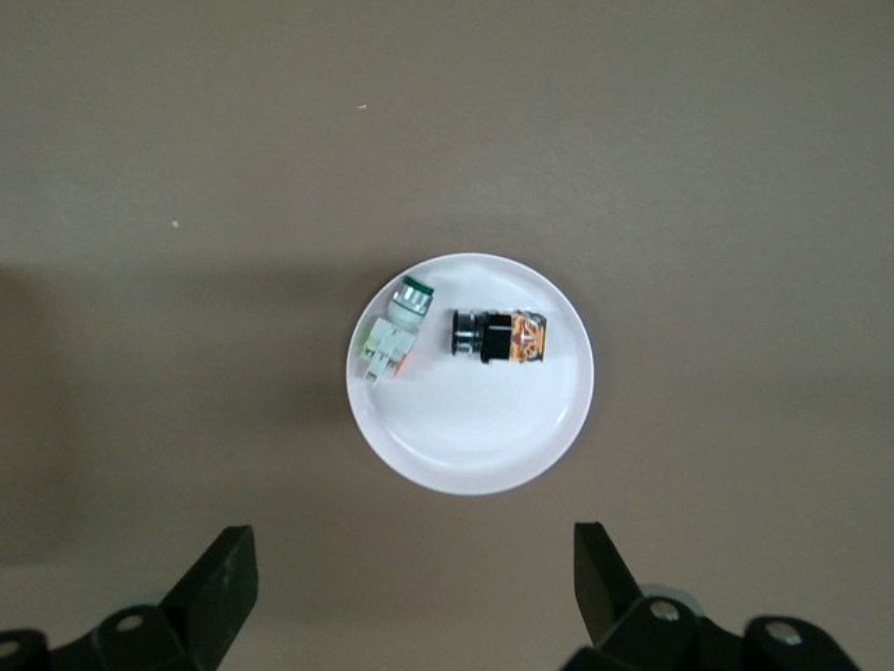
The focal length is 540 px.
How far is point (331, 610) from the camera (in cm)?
45.9
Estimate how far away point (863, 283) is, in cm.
39.7
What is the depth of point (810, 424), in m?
0.42
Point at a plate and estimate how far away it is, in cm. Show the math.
Position in the image: (461, 425)
Opposite edges: (347, 373), (594, 373)
Apparent size = 594 - 347 = 247 px
True size ~ 18.4 cm
Distance from the camera = focal length * true size / apparent size = 540 * 18.4 / 247 = 40.2 cm
